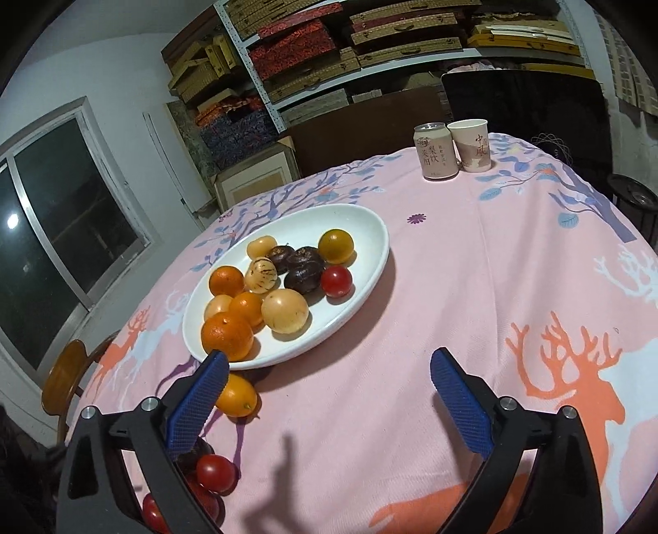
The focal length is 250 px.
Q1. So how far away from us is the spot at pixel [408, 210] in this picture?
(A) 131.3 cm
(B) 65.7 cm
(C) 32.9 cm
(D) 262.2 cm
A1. (C) 32.9 cm

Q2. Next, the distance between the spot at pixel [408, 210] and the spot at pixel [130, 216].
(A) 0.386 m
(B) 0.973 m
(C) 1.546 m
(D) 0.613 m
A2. (C) 1.546 m

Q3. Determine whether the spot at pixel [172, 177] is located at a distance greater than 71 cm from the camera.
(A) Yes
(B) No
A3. (A) Yes

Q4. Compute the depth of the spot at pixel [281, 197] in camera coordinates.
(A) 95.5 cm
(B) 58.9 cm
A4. (B) 58.9 cm

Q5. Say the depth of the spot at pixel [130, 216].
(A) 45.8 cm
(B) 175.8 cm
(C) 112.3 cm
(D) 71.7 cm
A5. (C) 112.3 cm

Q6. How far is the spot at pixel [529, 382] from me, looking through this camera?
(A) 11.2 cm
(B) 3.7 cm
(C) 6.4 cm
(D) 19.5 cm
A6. (A) 11.2 cm

